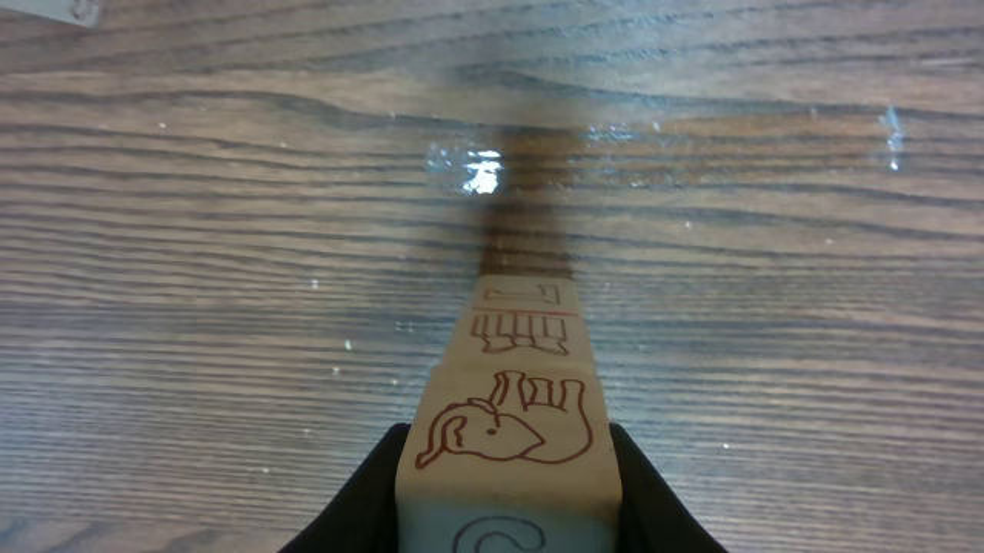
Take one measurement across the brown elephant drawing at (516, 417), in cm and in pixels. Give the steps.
Physical size ~ 2.5 cm
Edge pixels: (432, 421), (584, 414)
Apparent size = sqrt((584 - 432)**2 + (421 - 414)**2) = 152 px
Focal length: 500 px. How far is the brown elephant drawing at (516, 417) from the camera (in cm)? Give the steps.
Depth = focal length * physical size / apparent size = 500 * 2.5 / 152 = 8.2 cm
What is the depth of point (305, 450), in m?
0.178
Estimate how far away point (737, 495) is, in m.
0.170
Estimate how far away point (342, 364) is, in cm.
16.7
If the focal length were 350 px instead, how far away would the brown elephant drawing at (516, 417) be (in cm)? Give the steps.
Depth = focal length * physical size / apparent size = 350 * 2.5 / 152 = 5.8 cm
